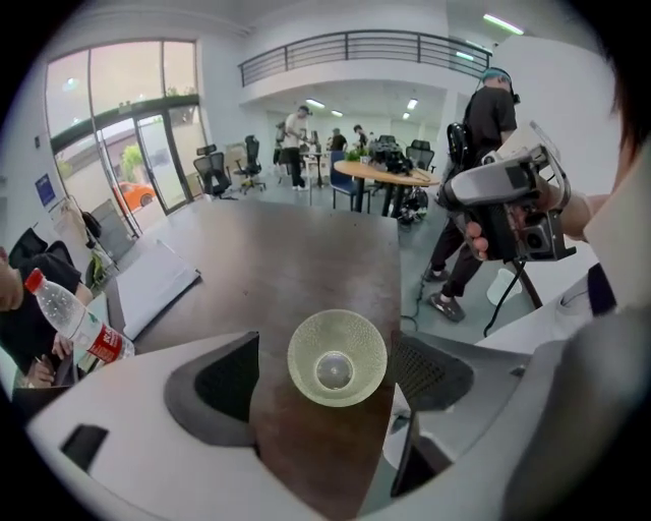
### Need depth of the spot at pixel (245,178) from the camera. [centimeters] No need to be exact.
317

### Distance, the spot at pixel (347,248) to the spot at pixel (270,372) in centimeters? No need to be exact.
28

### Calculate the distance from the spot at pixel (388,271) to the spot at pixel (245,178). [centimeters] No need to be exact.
403

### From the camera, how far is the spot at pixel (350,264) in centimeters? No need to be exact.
32

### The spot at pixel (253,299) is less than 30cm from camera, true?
yes

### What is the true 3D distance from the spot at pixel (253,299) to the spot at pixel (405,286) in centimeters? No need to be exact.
127

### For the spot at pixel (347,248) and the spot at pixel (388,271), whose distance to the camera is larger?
spot at pixel (347,248)

